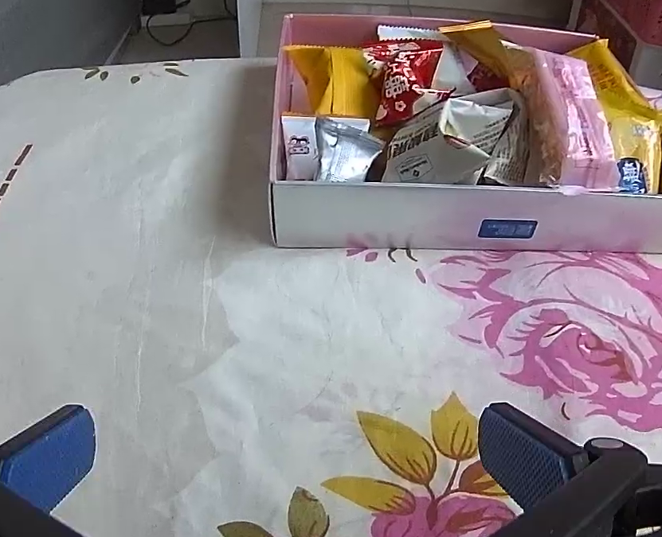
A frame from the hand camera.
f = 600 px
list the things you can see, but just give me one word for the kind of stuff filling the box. snacks
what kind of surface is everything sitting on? a table with a floral tablecloth
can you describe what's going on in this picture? an open box full of wrapped snacks in different colours sits on a table covered with a floral cloth. two blue-padded gripper fingers reach in from the bottom corners, with nothing held between them.
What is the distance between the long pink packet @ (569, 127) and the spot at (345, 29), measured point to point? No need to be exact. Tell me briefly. approx 20 cm
